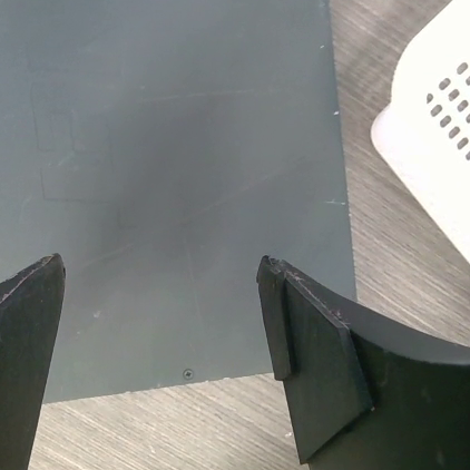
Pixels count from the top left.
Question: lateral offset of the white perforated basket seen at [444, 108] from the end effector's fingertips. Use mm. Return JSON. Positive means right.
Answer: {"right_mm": 183}

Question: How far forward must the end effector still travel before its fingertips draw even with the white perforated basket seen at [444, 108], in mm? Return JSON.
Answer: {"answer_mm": 157}

